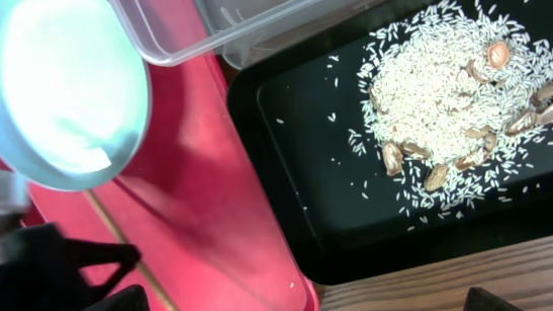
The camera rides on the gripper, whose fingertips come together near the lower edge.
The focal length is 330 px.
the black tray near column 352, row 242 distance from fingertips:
211 mm
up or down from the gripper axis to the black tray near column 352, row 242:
down
